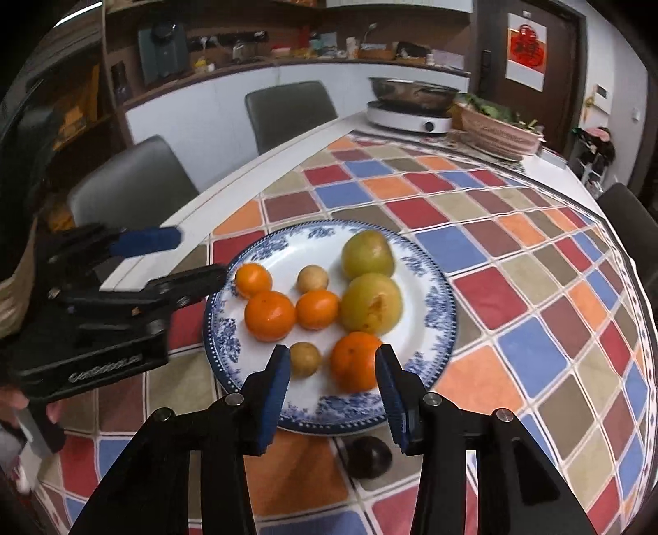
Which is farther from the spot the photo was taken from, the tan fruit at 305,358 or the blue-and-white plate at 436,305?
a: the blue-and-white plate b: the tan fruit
a
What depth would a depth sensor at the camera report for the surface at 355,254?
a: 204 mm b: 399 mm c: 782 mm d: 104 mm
a
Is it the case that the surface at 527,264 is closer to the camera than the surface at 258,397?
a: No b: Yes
a
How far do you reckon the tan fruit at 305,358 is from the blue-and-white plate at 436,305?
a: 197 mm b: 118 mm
b
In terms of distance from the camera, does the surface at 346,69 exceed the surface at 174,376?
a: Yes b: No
a
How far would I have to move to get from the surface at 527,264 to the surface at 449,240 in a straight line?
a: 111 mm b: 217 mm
a
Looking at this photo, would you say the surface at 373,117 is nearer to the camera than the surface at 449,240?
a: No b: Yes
a
